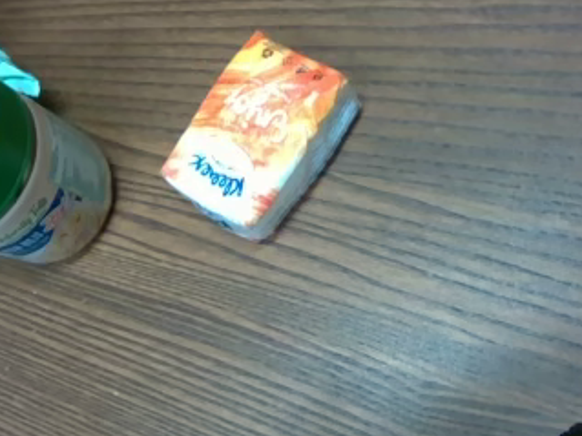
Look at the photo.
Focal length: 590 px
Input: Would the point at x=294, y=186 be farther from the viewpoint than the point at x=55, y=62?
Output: no
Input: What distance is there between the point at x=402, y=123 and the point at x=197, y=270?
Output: 0.109 meters
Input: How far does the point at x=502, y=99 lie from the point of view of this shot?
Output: 0.245 meters
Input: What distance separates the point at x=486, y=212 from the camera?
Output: 0.235 meters
